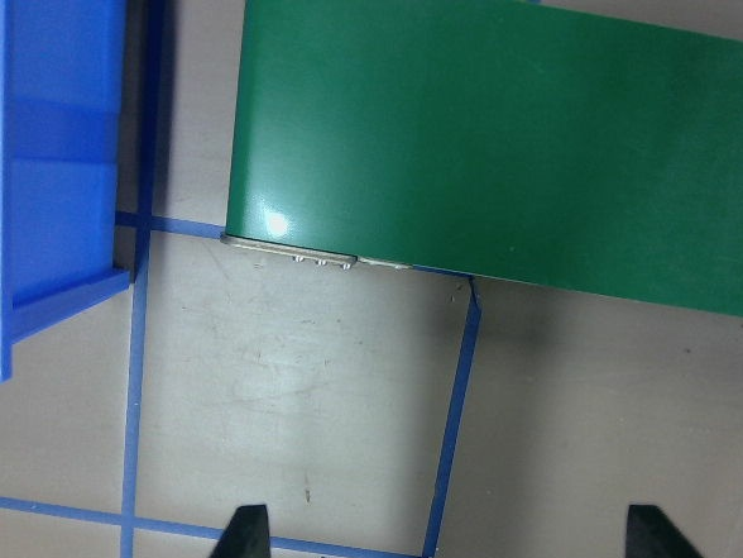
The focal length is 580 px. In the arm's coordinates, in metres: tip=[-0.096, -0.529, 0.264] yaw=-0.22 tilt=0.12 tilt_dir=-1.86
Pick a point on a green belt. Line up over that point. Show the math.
Green belt: at (532, 138)
Where the gripper would land: (427, 303)
Offset right in the picture ~ 0.057 m
Offset up in the picture ~ 0.110 m
Picture right, in the arm's axes = (cos(yaw), sin(yaw)) = (cos(-0.22), sin(-0.22)) = (0.976, -0.218)
Picture up, in the arm's axes = (-sin(yaw), cos(yaw)) = (0.218, 0.976)
Move = offset right * picture right + offset up * picture up = 0.057 * (0.976, -0.218) + 0.110 * (0.218, 0.976) = (0.080, 0.095) m
Target = tip + move = (-0.096, -0.529) + (0.080, 0.095) = (-0.016, -0.434) m
Length of the move = sqrt(0.080**2 + 0.095**2) = 0.124 m
Already lined up (within 0.02 m)? 0.124 >= 0.02, so no
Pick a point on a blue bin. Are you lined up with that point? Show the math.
Blue bin: at (57, 166)
Where the gripper would land: (427, 303)
Offset right in the picture ~ -0.207 m
Offset up in the picture ~ 0.098 m
Picture right, in the arm's axes = (cos(yaw), sin(yaw)) = (cos(-0.22), sin(-0.22)) = (0.976, -0.218)
Picture up, in the arm's axes = (-sin(yaw), cos(yaw)) = (0.218, 0.976)
Move = offset right * picture right + offset up * picture up = -0.207 * (0.976, -0.218) + 0.098 * (0.218, 0.976) = (-0.181, 0.141) m
Target = tip + move = (-0.096, -0.529) + (-0.181, 0.141) = (-0.277, -0.388) m
Length of the move = sqrt((-0.181)**2 + 0.141**2) = 0.229 m
Lined up (within 0.02 m)? 0.229 >= 0.02, so no
